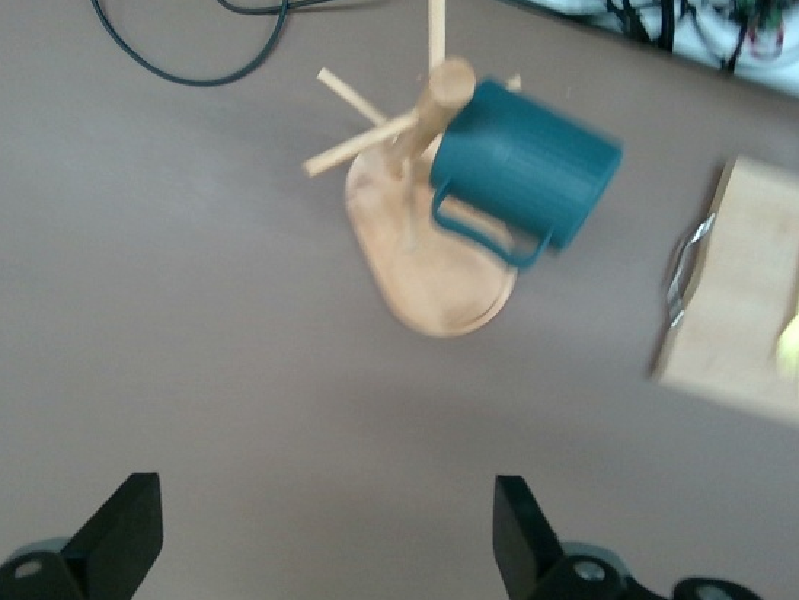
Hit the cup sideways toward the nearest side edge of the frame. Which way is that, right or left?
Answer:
Right
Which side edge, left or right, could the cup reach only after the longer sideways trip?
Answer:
Left
